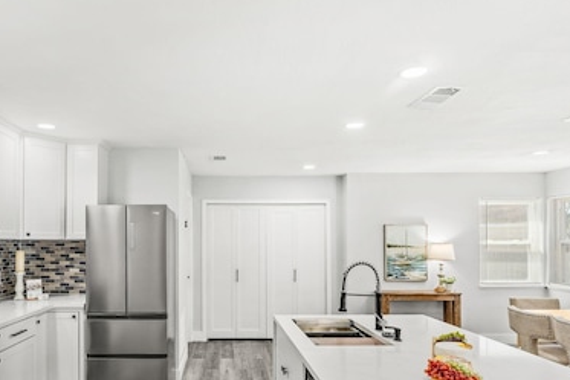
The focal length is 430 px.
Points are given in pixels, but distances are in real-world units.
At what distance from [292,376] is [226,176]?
13.9ft

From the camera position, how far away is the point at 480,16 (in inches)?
82.9

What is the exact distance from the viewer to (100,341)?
338cm

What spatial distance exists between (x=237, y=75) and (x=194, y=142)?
1704mm

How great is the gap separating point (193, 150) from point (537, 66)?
2904 millimetres

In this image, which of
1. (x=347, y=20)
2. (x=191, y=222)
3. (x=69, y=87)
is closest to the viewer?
(x=347, y=20)

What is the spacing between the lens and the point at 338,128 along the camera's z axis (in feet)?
12.7

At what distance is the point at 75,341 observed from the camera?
3.35 meters

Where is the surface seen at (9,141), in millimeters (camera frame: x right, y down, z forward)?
(-2291, -415, 3329)

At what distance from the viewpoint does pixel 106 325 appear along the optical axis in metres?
3.40

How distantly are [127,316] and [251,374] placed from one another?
1.71m

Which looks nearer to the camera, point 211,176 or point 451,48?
point 451,48

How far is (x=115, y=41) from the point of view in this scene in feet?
6.74

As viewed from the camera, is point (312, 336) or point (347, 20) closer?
point (347, 20)

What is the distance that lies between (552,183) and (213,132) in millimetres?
5060

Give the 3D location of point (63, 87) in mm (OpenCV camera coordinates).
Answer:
(-1392, -640, 2594)

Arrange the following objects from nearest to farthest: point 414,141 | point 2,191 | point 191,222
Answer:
point 2,191 → point 414,141 → point 191,222

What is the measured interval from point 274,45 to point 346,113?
134 centimetres

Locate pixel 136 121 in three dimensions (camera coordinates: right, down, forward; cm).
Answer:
(-119, -54, 336)

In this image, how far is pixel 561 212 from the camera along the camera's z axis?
21.3 ft

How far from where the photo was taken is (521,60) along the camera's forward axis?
263cm

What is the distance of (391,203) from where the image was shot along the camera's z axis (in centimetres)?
638
